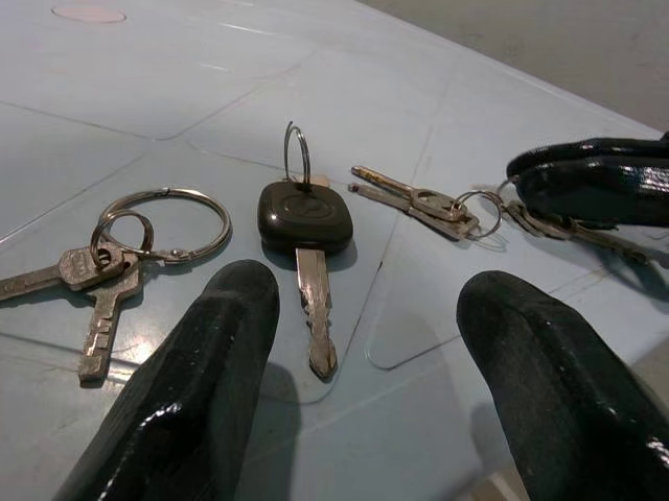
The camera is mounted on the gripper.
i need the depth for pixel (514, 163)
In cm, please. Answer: ~20.1cm
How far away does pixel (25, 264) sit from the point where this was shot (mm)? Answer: ~122mm
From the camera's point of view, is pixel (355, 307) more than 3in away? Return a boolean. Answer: true
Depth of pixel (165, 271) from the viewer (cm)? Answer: ~12.9cm
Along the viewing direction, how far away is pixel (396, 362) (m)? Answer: ~0.120m
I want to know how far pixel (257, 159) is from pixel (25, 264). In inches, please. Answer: ~3.9in
